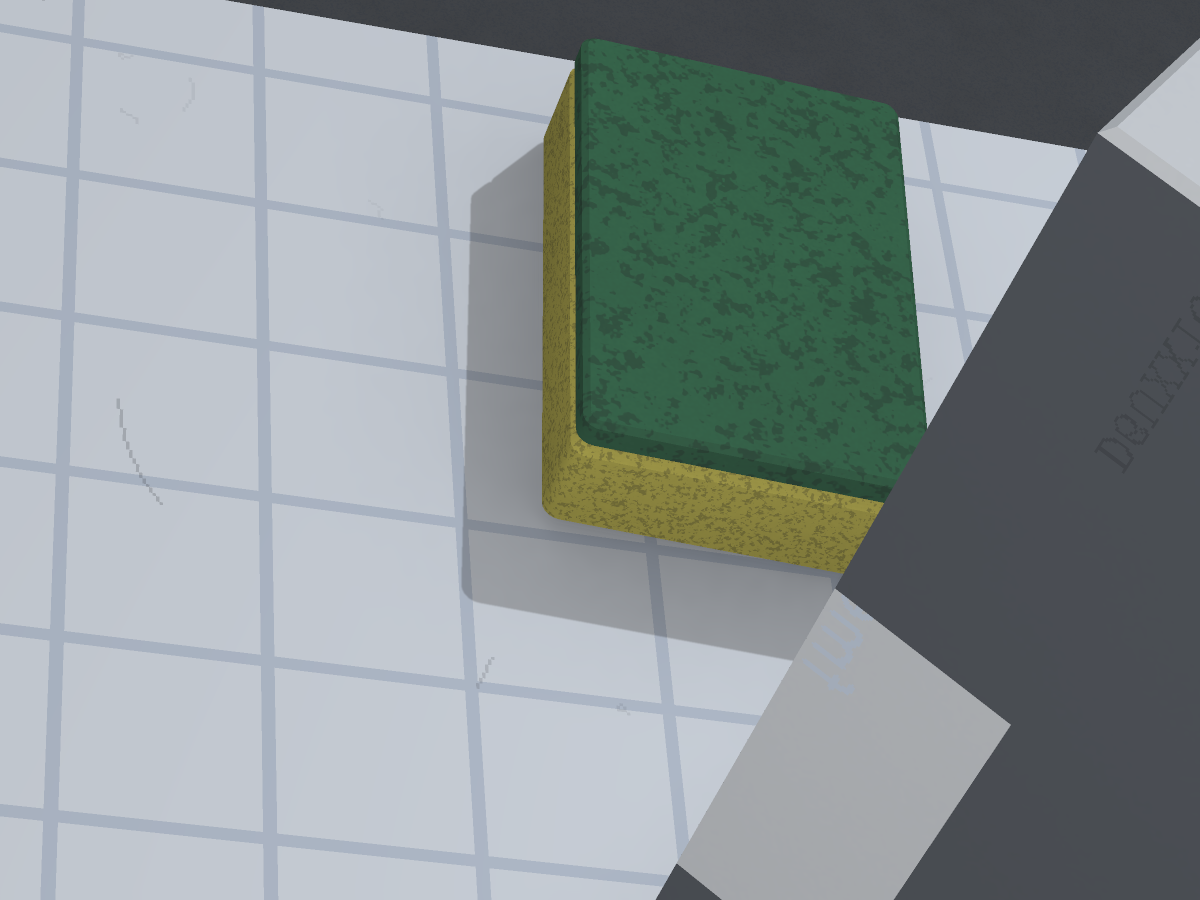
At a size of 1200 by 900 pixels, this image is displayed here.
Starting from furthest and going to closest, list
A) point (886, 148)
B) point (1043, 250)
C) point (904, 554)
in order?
point (886, 148) > point (904, 554) > point (1043, 250)

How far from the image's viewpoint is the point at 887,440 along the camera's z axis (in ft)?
1.84

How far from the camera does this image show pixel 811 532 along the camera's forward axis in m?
0.56

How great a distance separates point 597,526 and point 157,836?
0.10 meters

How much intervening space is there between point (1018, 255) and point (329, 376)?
144 mm

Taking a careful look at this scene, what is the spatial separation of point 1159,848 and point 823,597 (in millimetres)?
307

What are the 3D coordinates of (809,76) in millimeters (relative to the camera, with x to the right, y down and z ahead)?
(101, -179, 1644)

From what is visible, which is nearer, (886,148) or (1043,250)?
(1043,250)

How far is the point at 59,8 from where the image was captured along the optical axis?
605 mm

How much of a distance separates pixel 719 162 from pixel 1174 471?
353 mm

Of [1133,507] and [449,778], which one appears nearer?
[1133,507]

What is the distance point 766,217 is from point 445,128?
0.07m

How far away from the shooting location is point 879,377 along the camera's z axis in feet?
1.87

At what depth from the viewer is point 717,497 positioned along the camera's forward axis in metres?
0.56

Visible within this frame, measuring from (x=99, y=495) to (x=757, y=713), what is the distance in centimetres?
11.0

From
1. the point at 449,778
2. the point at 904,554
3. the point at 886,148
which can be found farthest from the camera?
the point at 886,148

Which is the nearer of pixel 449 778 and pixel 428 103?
pixel 449 778

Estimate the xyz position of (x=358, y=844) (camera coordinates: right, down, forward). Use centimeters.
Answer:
(-3.6, 5.9, 51.1)

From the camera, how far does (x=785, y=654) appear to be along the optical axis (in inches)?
22.04

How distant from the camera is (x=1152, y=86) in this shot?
23.7 centimetres

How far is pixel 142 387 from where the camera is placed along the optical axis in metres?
0.56

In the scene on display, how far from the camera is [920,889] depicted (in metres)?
0.28

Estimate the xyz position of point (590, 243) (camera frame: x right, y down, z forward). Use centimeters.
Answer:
(-0.2, -3.4, 56.9)
